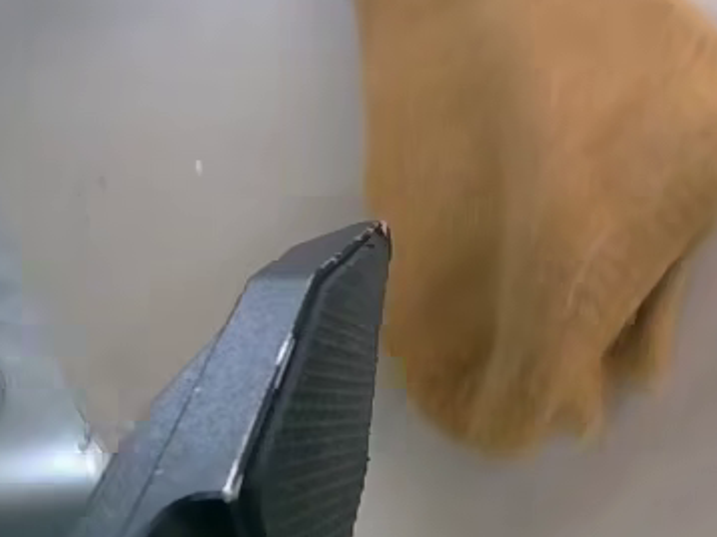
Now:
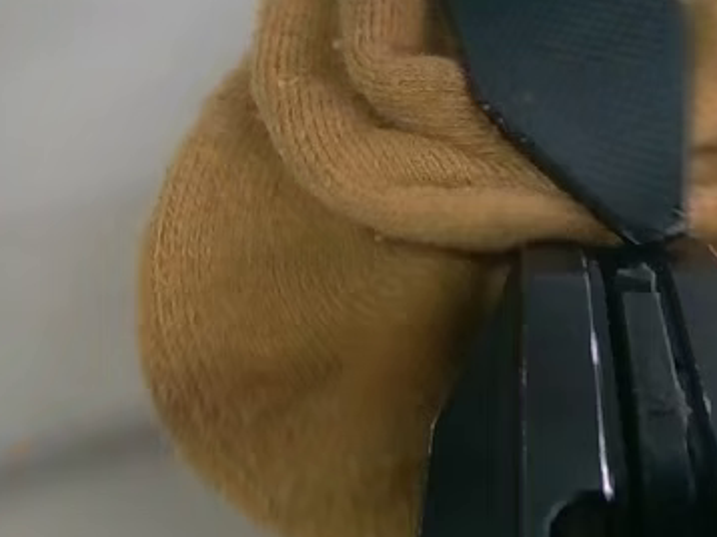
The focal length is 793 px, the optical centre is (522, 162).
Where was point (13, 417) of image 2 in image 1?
hidden
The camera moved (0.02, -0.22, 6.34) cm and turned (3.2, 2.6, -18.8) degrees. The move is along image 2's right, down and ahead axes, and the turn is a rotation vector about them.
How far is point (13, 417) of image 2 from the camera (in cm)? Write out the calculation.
Match in image 1: hidden, so can't triangulate
Depth by eye ≈ 9.6 cm
